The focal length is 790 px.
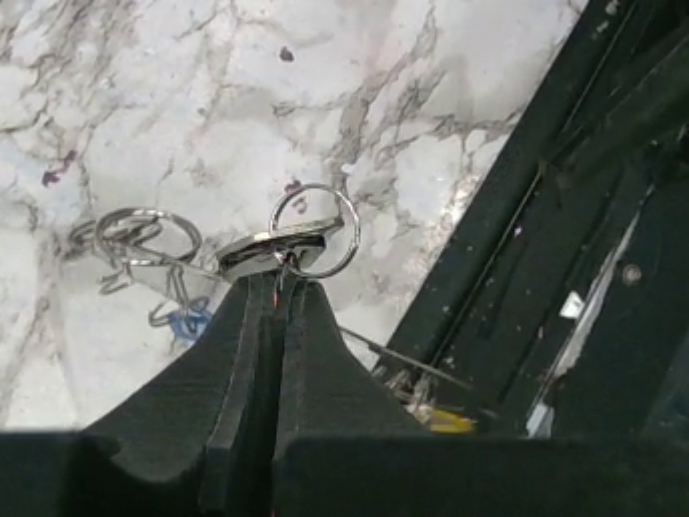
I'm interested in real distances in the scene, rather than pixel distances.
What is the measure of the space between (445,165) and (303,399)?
394mm

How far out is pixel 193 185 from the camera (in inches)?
17.33

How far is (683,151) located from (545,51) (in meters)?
0.108

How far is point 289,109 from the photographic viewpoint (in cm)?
45.5

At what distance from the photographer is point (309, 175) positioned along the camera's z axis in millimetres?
453

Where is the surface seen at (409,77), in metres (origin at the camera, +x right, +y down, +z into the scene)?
(0.039, -0.110, 0.471)

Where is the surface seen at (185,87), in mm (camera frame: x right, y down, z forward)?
(-92, -99, 444)

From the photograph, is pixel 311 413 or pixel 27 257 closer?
pixel 311 413

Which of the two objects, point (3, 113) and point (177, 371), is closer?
point (177, 371)

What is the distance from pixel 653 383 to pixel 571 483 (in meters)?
0.483

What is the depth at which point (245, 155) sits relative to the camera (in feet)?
1.468

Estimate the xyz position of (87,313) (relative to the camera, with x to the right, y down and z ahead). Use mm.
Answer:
(-140, 29, 423)

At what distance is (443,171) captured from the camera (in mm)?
469

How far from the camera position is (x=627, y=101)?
14.1cm

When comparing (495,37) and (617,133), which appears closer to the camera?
(617,133)

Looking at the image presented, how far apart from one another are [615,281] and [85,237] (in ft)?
1.023

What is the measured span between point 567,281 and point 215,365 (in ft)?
1.341

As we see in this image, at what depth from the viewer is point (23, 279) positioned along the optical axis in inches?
16.48

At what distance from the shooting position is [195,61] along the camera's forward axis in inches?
17.58

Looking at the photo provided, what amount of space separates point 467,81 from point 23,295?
0.938 ft

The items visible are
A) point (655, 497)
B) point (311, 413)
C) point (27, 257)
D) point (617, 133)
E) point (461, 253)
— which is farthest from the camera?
point (461, 253)

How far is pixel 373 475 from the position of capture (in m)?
0.033

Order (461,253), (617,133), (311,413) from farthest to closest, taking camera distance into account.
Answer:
(461,253)
(617,133)
(311,413)
